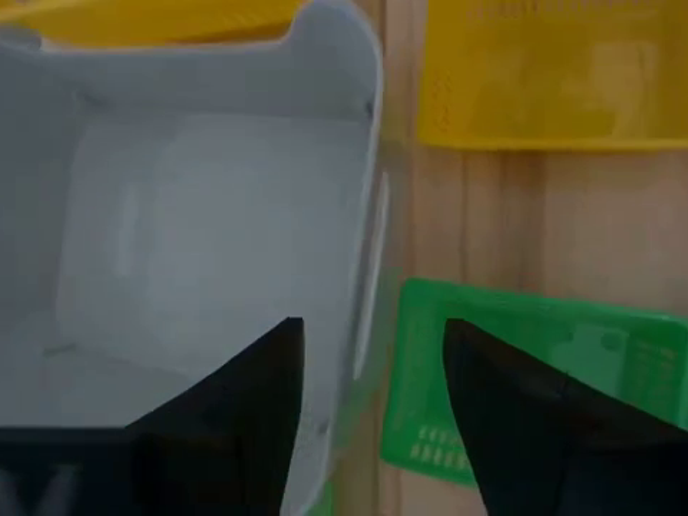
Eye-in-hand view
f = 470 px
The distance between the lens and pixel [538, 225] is 30.2 cm.
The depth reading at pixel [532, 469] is 6.9 cm.
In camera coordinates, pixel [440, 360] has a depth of 31.4 cm.
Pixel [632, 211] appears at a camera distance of 28.6 cm.
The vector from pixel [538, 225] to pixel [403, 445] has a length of 16.3 cm.
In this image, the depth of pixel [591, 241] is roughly 29.3 cm.
